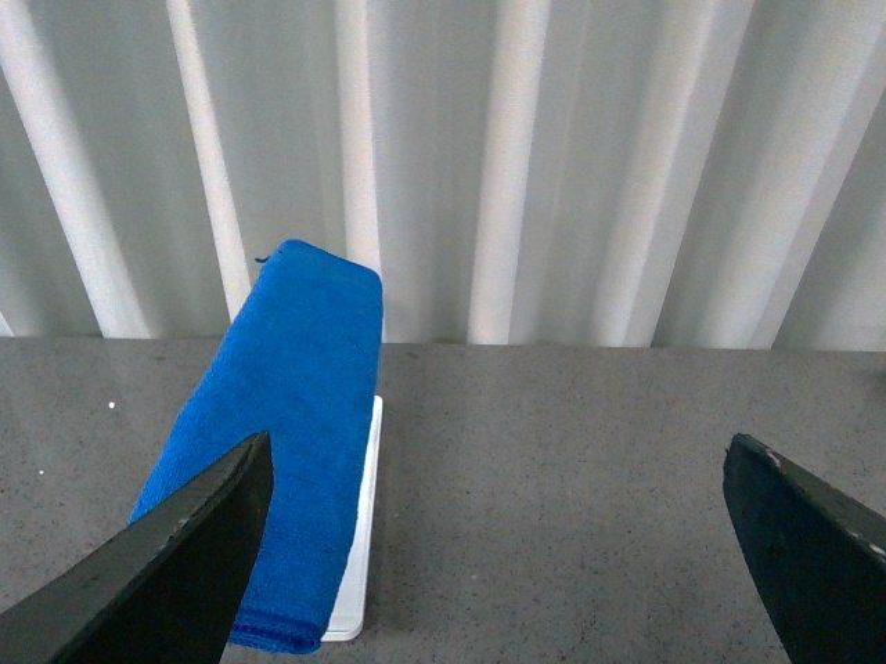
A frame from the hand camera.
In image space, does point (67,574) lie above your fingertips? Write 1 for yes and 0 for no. 0
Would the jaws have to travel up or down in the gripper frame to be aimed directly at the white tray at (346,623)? down
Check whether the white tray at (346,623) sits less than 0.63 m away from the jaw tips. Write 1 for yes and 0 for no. 1
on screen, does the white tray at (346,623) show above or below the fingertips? below
